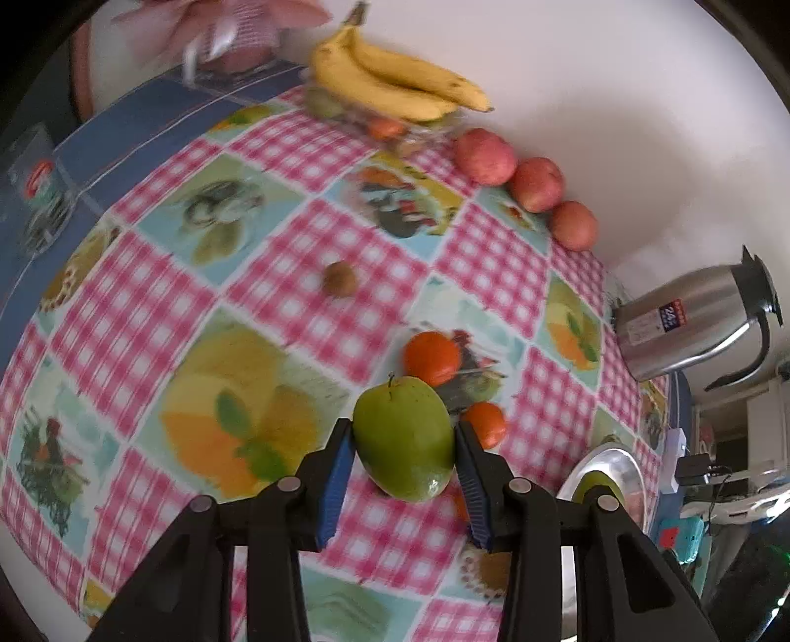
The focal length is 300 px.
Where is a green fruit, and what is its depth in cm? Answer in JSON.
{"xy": [404, 435], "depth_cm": 10.3}
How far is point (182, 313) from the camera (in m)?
0.171
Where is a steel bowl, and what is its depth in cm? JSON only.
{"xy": [612, 460], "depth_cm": 26.2}
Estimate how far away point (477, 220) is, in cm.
30.3
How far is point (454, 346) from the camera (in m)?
0.206
